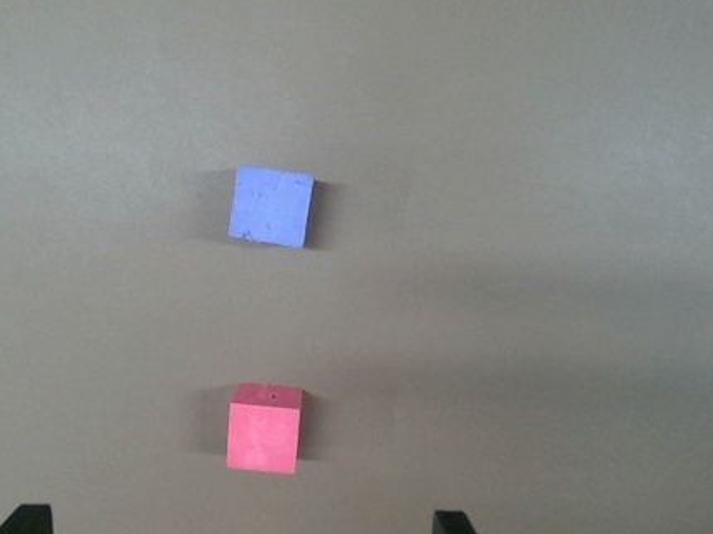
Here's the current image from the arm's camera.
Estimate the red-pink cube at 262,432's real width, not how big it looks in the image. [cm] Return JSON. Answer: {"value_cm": 6.4}
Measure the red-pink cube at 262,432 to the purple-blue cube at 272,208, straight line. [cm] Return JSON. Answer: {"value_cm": 18.9}
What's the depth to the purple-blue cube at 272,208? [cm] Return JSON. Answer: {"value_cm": 51.9}
